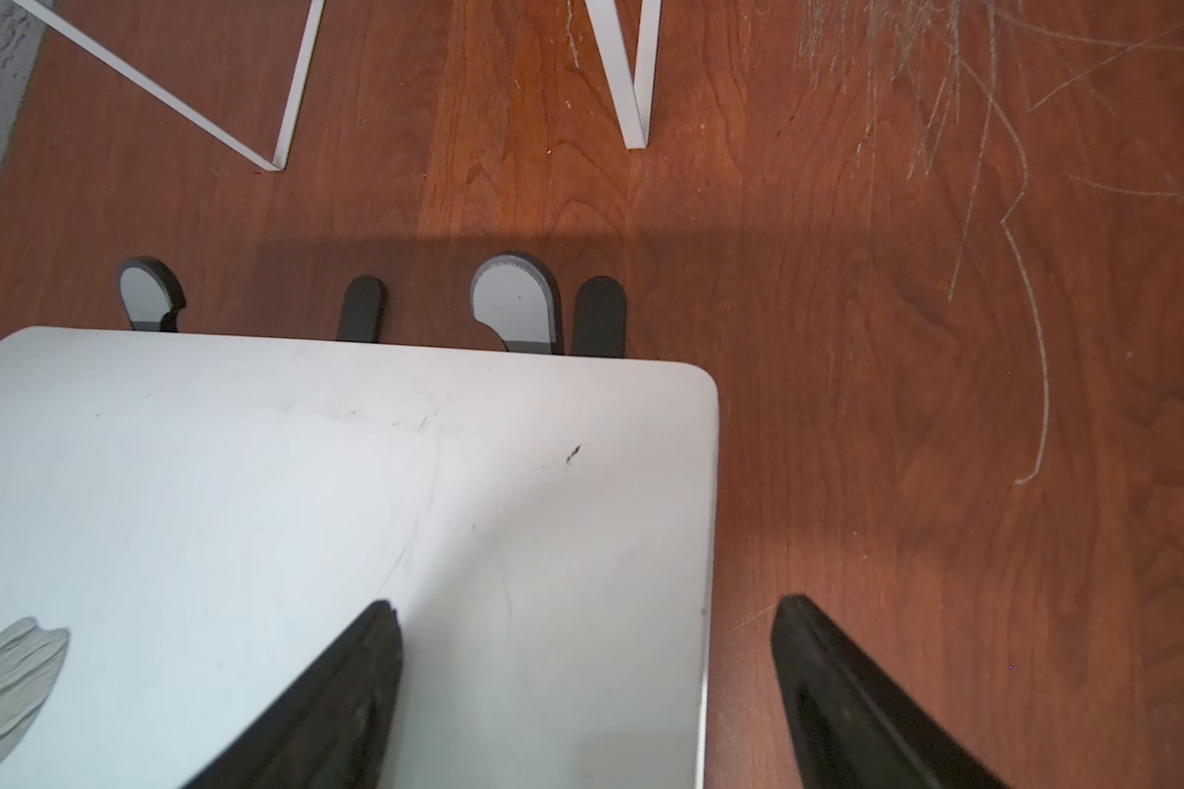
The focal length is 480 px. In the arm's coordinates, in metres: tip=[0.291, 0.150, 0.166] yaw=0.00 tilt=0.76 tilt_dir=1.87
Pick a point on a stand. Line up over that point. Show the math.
Stand: pixel (516, 299)
Spot straight below the gripper: (601, 625)
Gap right in the picture ≈ -0.039 m
Gap up in the picture ≈ 0.083 m
Picture right, in the arm's axes = (cos(yaw), sin(yaw)) = (cos(0.00), sin(0.00)) = (1.000, 0.000)
Picture up, in the arm's axes = (-sin(yaw), cos(yaw)) = (0.000, 1.000)
Move = gap right × picture right + gap up × picture up = -0.039 × (1.000, 0.000) + 0.083 × (0.000, 1.000) = (-0.039, 0.083) m
Target = tip + move = (0.291, 0.150) + (-0.039, 0.083) = (0.252, 0.233) m
Distance to move = √((-0.039)² + 0.083²) = 0.092 m
Lined up before moving (within 0.02 m)? 0.092 ≥ 0.02, so no
